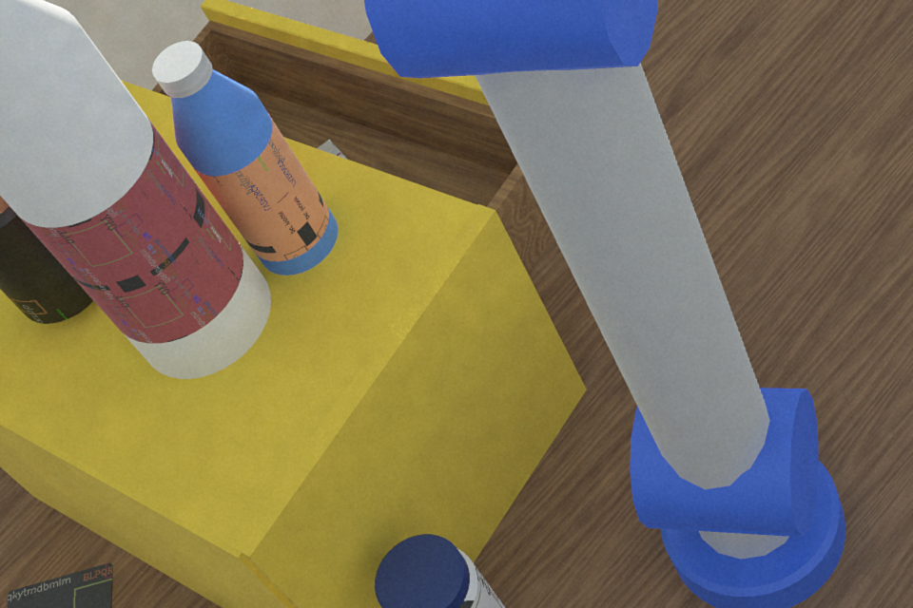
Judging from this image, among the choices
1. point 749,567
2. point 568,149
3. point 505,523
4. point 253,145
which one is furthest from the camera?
point 505,523

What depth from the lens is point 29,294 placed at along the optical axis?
101.0 centimetres

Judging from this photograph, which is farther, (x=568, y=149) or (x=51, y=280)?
(x=51, y=280)

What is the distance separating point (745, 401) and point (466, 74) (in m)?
0.303

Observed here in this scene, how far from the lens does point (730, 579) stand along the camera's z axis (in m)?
0.982

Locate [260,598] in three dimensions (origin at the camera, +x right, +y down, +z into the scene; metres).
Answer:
(-0.118, 0.177, 0.978)

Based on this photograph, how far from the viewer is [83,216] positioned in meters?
0.854

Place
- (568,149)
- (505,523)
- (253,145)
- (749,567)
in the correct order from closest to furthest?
(568,149) < (253,145) < (749,567) < (505,523)

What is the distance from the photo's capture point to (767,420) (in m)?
0.907

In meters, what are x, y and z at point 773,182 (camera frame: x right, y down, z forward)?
(0.232, -0.089, 1.185)

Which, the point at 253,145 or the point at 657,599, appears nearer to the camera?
the point at 253,145

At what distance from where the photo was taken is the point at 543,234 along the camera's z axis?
3.505 feet

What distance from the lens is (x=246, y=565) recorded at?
0.903 m

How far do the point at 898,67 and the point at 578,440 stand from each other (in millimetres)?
376

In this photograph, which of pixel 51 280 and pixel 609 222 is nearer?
pixel 609 222

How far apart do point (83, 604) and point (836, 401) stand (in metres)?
0.552

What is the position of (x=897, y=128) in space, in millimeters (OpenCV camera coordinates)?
(319, -127, 1176)

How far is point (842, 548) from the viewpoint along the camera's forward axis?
999mm

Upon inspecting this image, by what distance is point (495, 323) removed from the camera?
101.5 cm

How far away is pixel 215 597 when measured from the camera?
1105 millimetres

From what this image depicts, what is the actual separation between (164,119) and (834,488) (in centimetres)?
51.3

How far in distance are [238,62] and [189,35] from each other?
401 mm

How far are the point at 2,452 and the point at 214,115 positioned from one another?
35.9cm
